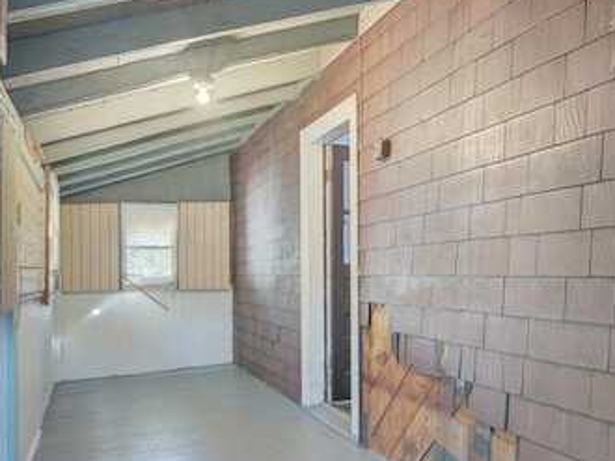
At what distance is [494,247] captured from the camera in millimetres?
2551

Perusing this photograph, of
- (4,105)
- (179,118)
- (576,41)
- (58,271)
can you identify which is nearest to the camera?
(576,41)

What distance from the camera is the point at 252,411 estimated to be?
15.3ft

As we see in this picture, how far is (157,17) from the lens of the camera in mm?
2949

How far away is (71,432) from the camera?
4.03 m

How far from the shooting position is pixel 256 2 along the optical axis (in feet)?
10.2

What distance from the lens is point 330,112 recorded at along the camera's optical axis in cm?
436

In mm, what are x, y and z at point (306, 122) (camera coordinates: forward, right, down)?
(4844, -19, -918)

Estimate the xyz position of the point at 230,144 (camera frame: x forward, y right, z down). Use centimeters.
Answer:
(666, -94, -101)

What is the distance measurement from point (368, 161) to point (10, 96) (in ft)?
7.32

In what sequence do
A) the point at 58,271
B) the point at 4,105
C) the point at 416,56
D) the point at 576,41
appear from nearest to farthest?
the point at 576,41 < the point at 4,105 < the point at 416,56 < the point at 58,271

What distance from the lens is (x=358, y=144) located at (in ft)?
12.9

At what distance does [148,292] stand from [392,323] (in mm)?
4046

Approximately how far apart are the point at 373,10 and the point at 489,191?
5.76ft

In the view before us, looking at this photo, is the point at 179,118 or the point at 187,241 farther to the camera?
the point at 187,241

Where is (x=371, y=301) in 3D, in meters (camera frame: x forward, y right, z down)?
(3.68, 0.43, 0.49)

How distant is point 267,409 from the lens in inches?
186

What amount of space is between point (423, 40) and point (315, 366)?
282 cm

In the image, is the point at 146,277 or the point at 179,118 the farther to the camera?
the point at 146,277

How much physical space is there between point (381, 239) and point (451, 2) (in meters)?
1.40

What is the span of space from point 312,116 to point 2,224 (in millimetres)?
2915

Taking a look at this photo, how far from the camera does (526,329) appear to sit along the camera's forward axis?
2341 millimetres

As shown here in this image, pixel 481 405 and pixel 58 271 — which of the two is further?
pixel 58 271
